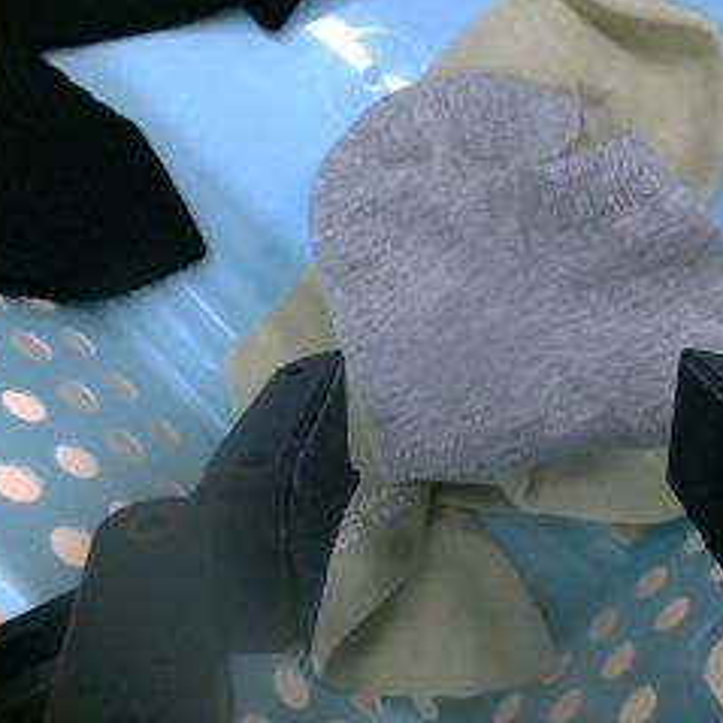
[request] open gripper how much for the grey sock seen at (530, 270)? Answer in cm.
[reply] About 8.1 centimetres.
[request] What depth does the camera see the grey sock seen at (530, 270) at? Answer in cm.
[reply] About 13.9 centimetres.
